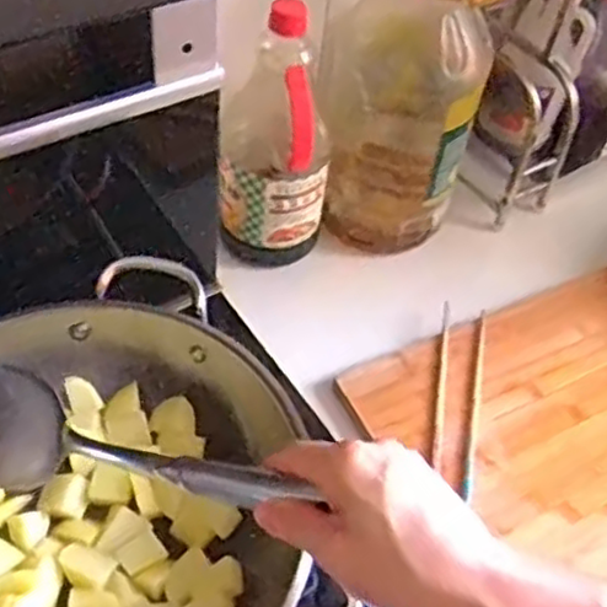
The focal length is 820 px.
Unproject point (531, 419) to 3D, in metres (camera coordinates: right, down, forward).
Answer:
(0.216, 0.109, 0.794)

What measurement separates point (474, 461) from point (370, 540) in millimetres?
376

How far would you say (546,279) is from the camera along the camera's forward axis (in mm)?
1053

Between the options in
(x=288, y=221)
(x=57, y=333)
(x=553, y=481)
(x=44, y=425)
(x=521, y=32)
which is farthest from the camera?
(x=521, y=32)

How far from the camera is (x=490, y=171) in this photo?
3.347ft

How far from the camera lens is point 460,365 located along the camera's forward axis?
2.646 feet

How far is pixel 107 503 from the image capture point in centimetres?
65.5

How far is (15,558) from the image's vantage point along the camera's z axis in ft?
2.044

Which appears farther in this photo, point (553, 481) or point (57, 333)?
point (553, 481)

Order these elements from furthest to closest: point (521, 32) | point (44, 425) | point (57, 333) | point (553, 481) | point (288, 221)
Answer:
point (521, 32) → point (288, 221) → point (553, 481) → point (57, 333) → point (44, 425)

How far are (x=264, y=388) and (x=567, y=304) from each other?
401mm

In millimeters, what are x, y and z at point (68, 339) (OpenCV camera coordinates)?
(-192, 29, 672)

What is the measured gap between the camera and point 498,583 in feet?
1.255

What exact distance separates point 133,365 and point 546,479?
379 mm

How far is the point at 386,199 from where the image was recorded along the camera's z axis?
88.7cm

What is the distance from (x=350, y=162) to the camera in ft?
2.843

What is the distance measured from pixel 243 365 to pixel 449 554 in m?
0.304

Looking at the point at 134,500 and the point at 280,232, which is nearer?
the point at 134,500

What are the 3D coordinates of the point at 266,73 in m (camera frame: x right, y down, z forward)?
(-0.036, -0.220, 0.772)

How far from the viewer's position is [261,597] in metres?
0.600

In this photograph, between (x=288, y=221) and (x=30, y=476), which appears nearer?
(x=30, y=476)

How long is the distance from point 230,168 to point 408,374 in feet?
0.893

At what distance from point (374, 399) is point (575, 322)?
0.818 ft
